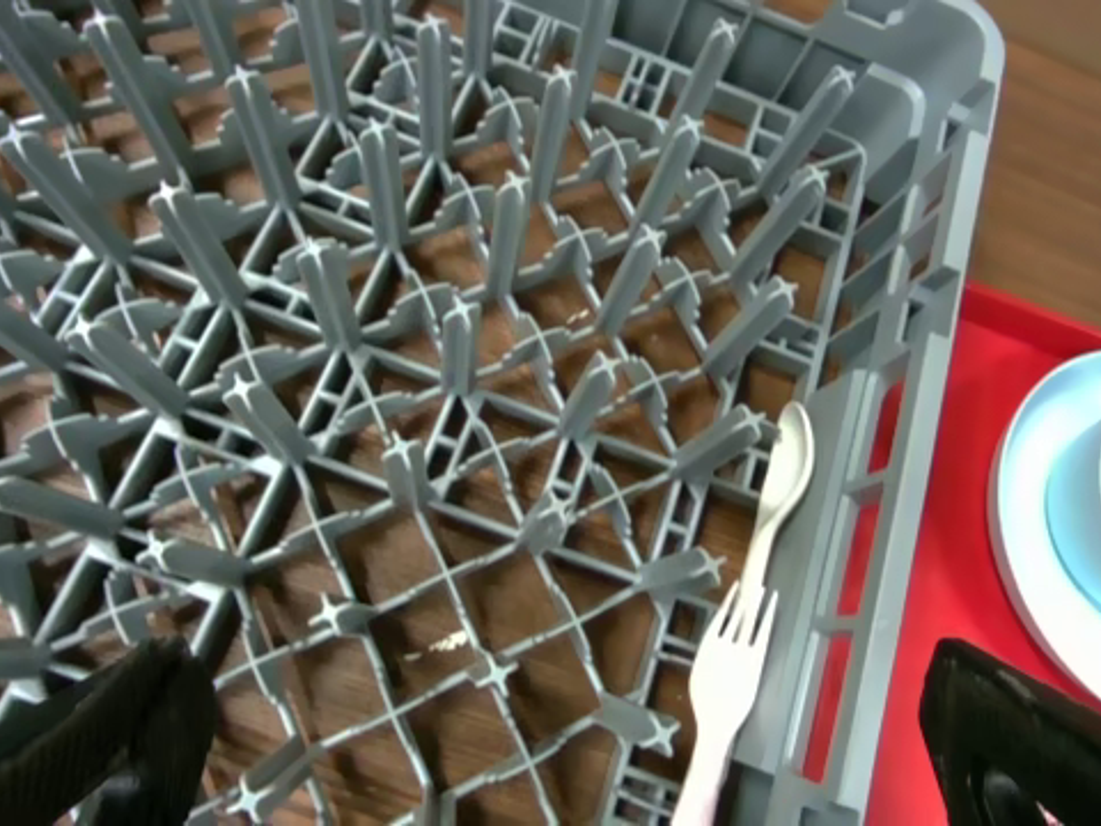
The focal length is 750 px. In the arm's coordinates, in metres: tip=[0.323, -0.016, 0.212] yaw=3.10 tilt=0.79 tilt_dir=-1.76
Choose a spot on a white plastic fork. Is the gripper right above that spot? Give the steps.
White plastic fork: at (728, 668)
Spot straight below the gripper: (483, 664)
Offset right in the image ≈ 0.089 m
Offset up in the image ≈ 0.000 m
Image right, in the arm's axes = (cos(yaw), sin(yaw)) = (cos(3.10), sin(3.10)) = (-0.999, 0.042)
Image up, in the arm's axes = (-sin(yaw), cos(yaw)) = (-0.042, -0.999)
Move = offset right * image right + offset up * image up = 0.089 * (-0.999, 0.042) + 0.000 * (-0.042, -0.999) = (-0.089, 0.004) m
New position = tip + move = (0.323, -0.016) + (-0.089, 0.004) = (0.234, -0.012) m
Distance to move = sqrt((-0.089)^2 + 0.004^2) = 0.089 m
Lined up (within 0.02 m)? 0.089 >= 0.02, so no
